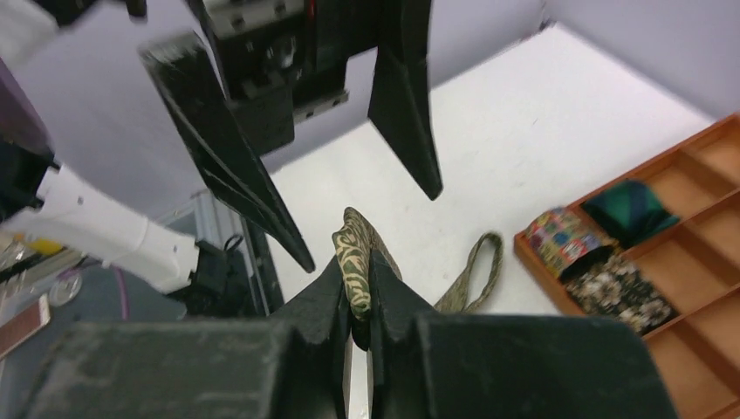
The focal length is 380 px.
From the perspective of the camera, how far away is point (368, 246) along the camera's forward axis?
0.143 metres

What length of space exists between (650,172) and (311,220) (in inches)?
20.50

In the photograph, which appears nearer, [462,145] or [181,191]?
[462,145]

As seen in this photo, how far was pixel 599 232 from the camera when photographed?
44.6 centimetres

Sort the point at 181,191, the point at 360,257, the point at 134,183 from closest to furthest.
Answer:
the point at 360,257 < the point at 134,183 < the point at 181,191

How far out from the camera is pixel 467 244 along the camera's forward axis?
564mm

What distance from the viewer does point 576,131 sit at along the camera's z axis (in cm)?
61.5

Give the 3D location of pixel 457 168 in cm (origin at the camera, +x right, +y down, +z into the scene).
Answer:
(15.4, -7.0, 64.5)

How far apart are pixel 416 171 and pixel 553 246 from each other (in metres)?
0.295

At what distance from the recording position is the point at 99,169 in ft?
2.204

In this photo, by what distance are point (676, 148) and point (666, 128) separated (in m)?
0.094

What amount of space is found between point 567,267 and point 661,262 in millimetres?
143

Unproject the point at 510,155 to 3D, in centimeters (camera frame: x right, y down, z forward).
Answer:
(23.9, -8.8, 62.7)

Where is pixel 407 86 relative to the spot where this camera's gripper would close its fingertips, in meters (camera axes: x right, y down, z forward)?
(0.024, -0.083, 0.053)

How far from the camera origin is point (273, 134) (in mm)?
224

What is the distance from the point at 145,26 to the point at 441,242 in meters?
0.539

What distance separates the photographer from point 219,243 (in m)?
0.706

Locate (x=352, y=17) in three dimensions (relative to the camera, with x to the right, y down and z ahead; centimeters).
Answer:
(-0.7, -9.4, 18.6)

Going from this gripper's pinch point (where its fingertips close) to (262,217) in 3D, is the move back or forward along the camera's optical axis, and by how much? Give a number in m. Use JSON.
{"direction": "forward", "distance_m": 0.048}

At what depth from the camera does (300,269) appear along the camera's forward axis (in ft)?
2.056

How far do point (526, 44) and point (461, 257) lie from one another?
0.491 m

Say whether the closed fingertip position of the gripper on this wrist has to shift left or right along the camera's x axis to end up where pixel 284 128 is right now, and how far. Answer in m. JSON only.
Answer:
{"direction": "left", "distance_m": 0.046}

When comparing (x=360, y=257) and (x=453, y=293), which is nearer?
(x=360, y=257)

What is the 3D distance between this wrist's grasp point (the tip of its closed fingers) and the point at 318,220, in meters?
0.529

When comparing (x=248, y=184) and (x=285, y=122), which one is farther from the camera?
(x=285, y=122)

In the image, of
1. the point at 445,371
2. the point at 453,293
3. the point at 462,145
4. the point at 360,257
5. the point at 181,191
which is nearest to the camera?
the point at 445,371

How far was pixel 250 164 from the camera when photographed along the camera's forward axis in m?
0.172
